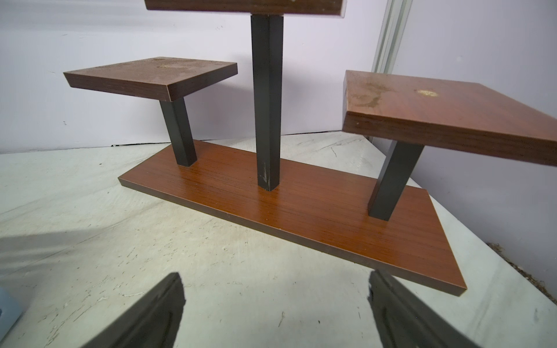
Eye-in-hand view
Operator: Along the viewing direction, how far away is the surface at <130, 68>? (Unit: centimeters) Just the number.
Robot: 26.2
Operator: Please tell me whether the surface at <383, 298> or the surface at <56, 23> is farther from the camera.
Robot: surface at <56, 23>
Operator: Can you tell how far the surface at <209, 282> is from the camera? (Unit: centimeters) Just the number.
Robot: 20.8
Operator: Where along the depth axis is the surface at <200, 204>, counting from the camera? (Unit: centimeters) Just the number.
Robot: 28.2
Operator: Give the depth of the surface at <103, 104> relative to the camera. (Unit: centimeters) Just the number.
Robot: 39.4
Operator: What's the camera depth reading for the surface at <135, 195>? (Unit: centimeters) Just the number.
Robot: 31.6
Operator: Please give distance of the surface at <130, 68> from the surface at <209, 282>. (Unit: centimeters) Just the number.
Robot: 27.5
